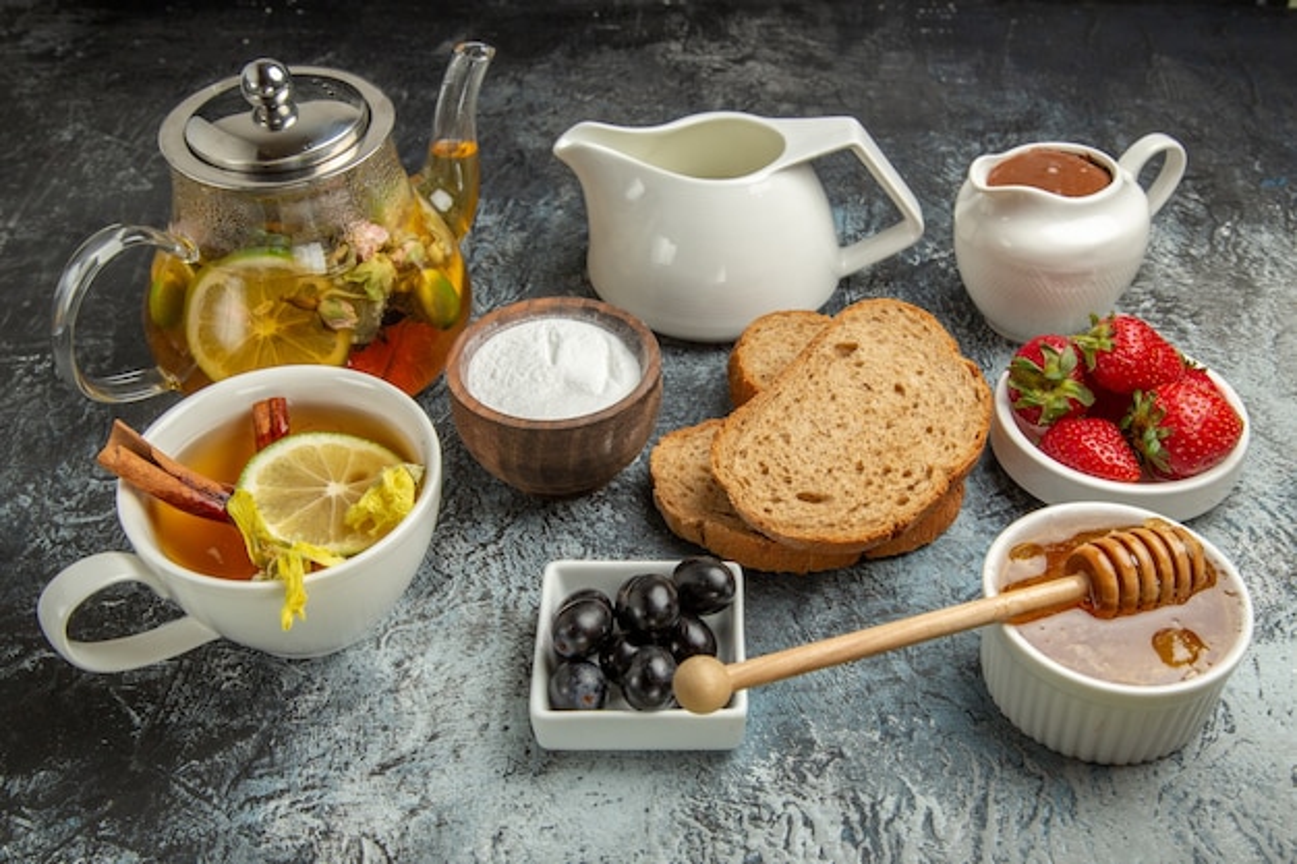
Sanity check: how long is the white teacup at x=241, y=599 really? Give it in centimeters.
13.0 cm
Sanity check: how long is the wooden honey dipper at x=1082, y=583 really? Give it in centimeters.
15.8 cm
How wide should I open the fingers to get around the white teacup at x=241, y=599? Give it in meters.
0.086 m
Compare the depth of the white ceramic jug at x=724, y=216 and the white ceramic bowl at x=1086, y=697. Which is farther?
the white ceramic jug
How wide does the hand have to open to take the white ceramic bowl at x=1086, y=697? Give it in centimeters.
8.1 cm
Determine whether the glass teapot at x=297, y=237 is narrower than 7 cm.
no
